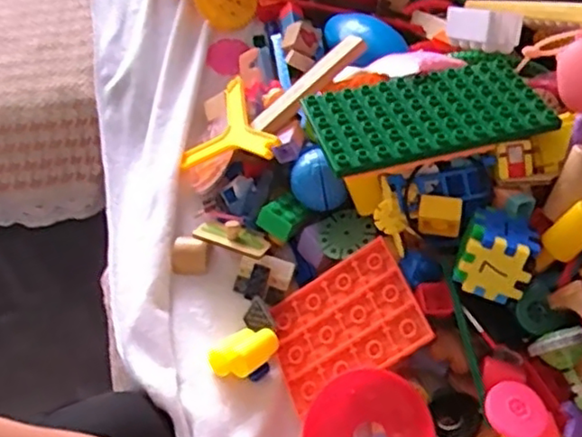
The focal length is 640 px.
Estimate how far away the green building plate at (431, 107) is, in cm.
52.9
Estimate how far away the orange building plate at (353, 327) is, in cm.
51.7
